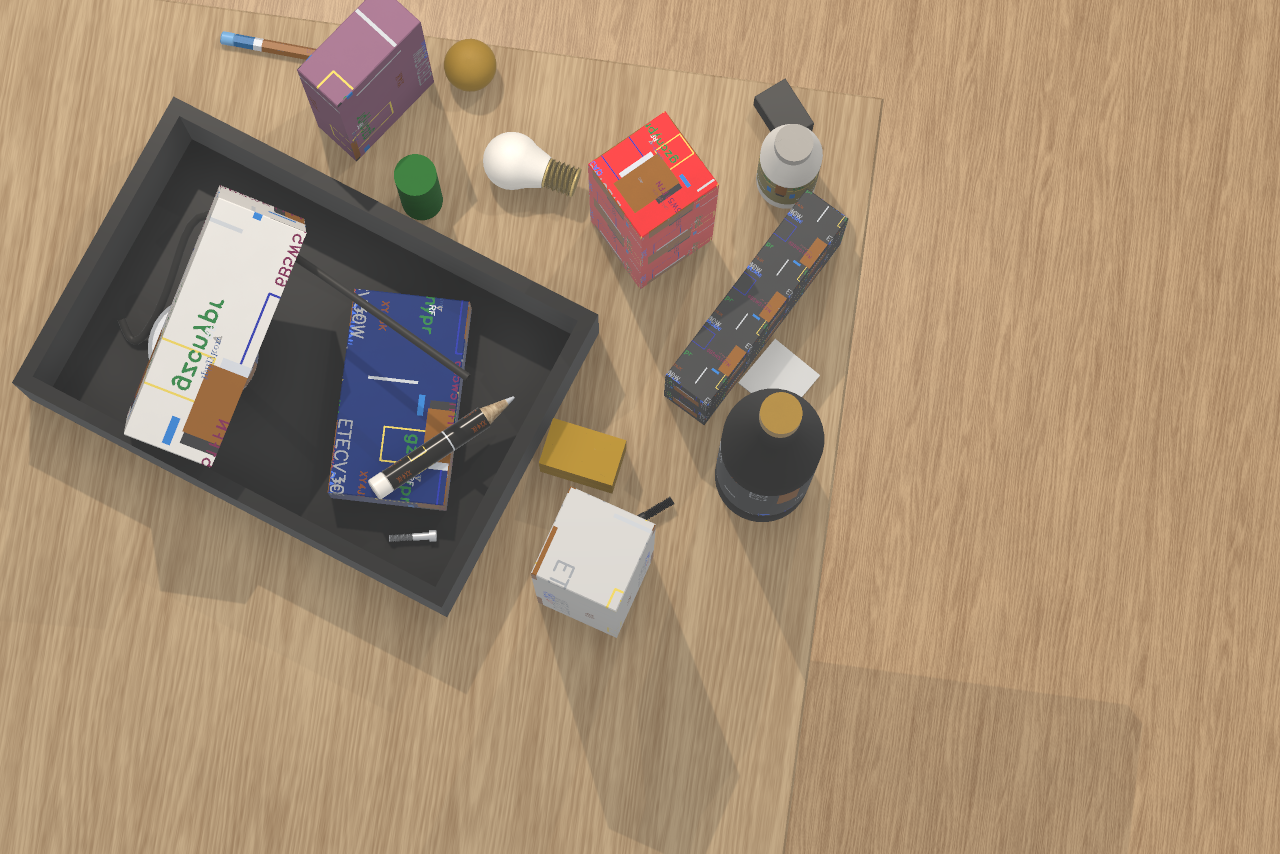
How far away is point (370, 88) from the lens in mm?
2368

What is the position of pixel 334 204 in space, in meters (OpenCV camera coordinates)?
(-0.244, -0.178, 2.455)

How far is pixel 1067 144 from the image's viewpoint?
3.377 metres

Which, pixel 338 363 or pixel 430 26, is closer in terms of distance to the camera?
pixel 338 363

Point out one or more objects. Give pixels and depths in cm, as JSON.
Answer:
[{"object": "box", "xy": [367, 74], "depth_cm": 233.6}]

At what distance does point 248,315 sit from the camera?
7.603ft

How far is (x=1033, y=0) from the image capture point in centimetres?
340.3

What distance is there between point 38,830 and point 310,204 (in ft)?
1.785

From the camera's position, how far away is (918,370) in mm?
3335

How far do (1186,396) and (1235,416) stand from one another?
0.057 metres

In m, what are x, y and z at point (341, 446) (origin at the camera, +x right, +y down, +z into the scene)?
(-0.236, 0.015, 2.425)

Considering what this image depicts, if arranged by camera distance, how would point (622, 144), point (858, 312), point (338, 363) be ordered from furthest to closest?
1. point (858, 312)
2. point (338, 363)
3. point (622, 144)

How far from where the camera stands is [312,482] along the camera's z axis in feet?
8.049

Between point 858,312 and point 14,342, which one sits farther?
point 858,312

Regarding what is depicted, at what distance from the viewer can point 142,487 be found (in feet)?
8.054

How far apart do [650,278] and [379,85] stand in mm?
270

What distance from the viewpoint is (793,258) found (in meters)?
2.392

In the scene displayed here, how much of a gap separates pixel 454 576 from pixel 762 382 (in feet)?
0.990
